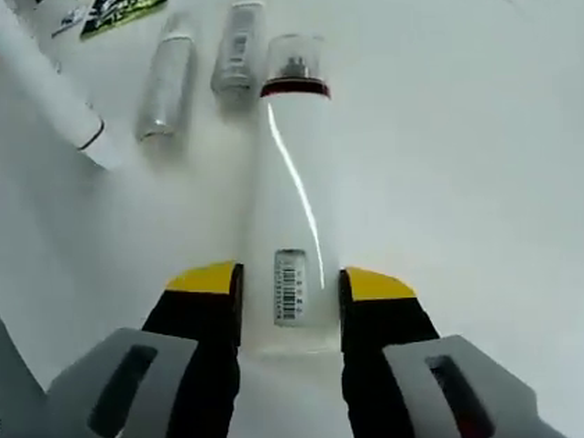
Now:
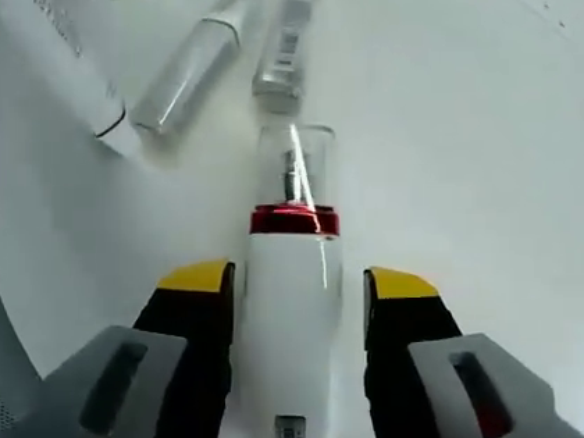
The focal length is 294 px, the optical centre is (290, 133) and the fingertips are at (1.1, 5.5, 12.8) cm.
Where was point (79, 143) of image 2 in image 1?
[64, 161]
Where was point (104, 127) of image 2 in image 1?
[86, 139]
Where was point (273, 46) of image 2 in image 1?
[225, 50]
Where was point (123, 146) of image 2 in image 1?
[105, 159]
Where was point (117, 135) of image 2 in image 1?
[98, 148]
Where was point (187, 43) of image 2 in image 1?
[156, 63]
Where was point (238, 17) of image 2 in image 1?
[193, 33]
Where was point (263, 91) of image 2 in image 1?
[221, 87]
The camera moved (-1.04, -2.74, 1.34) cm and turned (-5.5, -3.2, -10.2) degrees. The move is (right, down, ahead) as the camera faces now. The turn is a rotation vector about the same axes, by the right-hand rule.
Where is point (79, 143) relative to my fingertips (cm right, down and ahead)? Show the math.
In image 1: (64, 161)
Lens distortion: too large to triangulate
Depth ~ 17.2 cm
Right of the camera ~ -15.2 cm
Down from the camera ~ 0.8 cm
From the fingertips = (right, down, depth) - fingertips = (-15.2, 0.8, 17.2) - (1.1, 5.5, 12.8) = (-16.3, -4.7, 4.4) cm
Would the fingertips close on that exact spot? no
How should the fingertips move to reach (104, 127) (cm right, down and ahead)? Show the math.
In image 1: (86, 139)
Lens distortion: too large to triangulate
Depth ~ 13.5 cm
Right of the camera ~ -10.0 cm
Down from the camera ~ -0.3 cm
From the fingertips = (right, down, depth) - fingertips = (-10.0, -0.3, 13.5) - (1.1, 5.5, 12.8) = (-11.1, -5.8, 0.7) cm
Would the fingertips close on that exact spot? no
